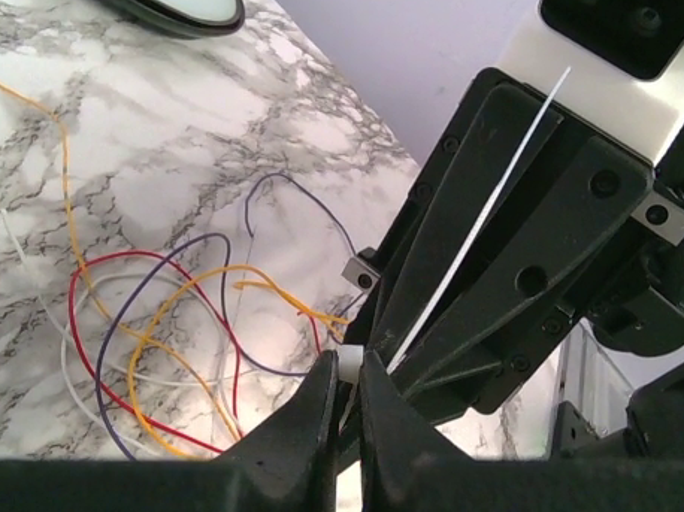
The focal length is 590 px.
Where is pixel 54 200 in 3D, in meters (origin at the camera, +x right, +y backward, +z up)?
(-0.145, -0.300, 0.028)

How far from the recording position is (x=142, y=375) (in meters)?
0.272

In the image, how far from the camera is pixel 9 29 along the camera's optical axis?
1.164 feet

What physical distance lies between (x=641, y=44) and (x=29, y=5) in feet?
1.236

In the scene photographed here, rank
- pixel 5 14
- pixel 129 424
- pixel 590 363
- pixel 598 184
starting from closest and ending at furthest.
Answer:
pixel 598 184 < pixel 129 424 < pixel 5 14 < pixel 590 363

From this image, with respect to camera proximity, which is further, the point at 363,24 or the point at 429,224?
the point at 363,24

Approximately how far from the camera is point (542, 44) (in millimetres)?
154

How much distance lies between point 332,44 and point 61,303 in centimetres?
58.7

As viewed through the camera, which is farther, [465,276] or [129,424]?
[129,424]

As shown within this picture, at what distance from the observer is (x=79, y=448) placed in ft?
0.762

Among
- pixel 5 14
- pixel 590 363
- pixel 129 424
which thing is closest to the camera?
pixel 129 424

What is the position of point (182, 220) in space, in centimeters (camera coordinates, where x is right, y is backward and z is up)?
(-9.6, -35.6, 2.1)

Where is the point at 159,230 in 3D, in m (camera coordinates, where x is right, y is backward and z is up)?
(-0.104, -0.337, 0.014)

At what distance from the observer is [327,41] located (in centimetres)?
76.4

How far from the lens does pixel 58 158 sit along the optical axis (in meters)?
0.319

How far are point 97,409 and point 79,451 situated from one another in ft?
0.067

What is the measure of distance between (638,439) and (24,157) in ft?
1.465

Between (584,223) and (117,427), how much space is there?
20.4 centimetres

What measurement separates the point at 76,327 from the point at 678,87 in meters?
0.248

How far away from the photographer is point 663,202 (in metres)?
0.174

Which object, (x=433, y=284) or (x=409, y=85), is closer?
(x=433, y=284)

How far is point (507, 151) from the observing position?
0.158 meters

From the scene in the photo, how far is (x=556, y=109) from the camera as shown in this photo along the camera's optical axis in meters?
0.155
